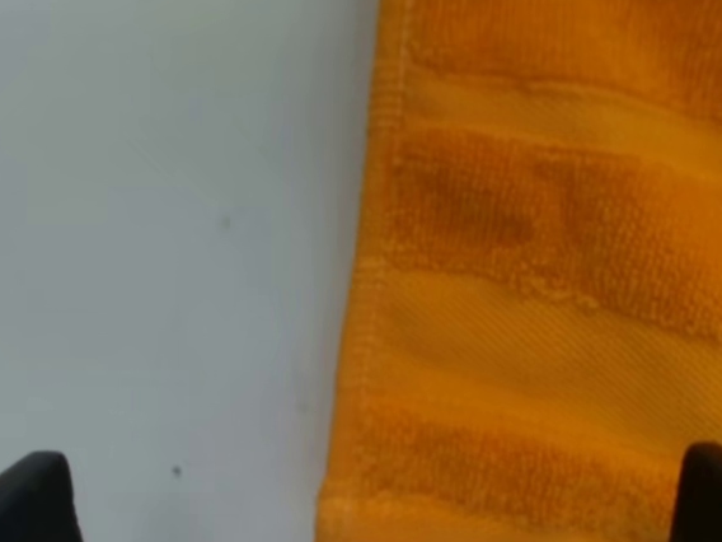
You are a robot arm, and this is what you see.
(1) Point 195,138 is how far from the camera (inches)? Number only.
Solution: 6.2
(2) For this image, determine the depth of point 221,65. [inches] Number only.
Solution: 6.0
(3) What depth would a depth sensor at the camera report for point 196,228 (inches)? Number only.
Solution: 6.4
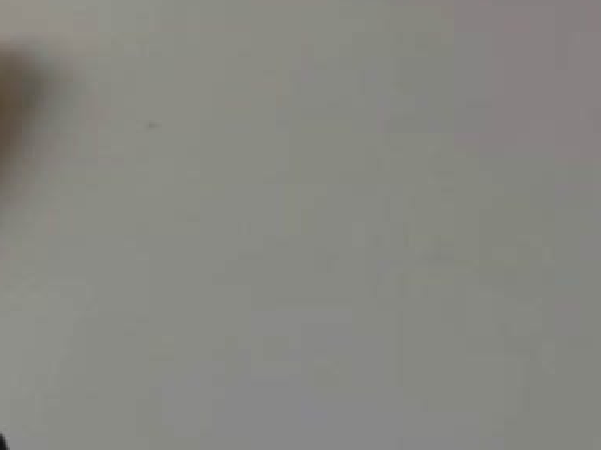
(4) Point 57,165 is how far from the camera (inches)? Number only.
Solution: 20.8
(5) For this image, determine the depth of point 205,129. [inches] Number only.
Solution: 21.3
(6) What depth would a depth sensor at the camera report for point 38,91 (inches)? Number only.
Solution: 22.5
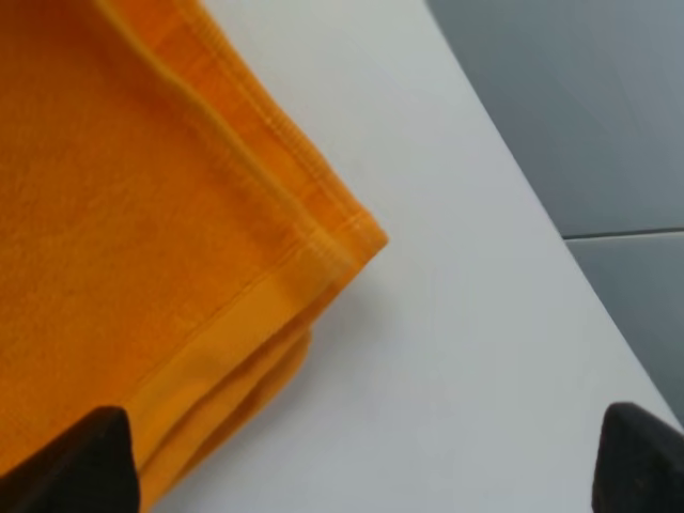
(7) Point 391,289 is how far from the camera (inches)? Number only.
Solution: 12.6
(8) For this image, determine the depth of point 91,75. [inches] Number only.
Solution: 7.9
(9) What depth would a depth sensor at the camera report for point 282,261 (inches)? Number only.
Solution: 8.6
